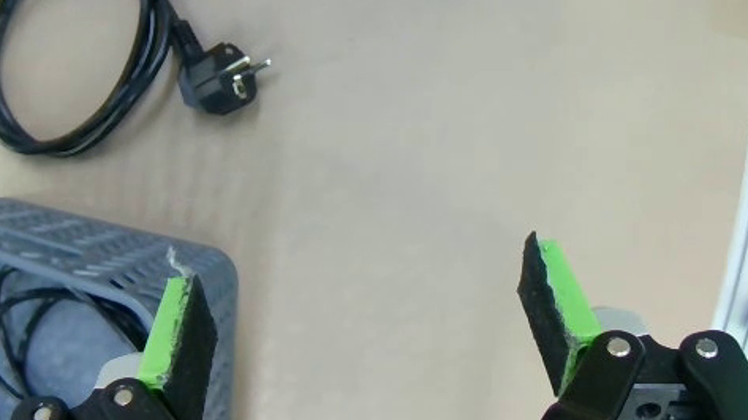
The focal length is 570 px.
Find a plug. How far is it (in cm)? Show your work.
Pixel: (217, 81)
Edges: (193, 108), (223, 43)
Size in the image = sqrt((223 - 193)^2 + (108 - 43)^2) = 72 px
True size: about 4.0 cm
Distance from the camera = focal length * true size / size in the image = 570 * 4.0 / 72 = 31.7 cm
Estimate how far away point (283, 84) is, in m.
0.328
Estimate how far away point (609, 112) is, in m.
0.313
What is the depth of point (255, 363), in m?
0.332
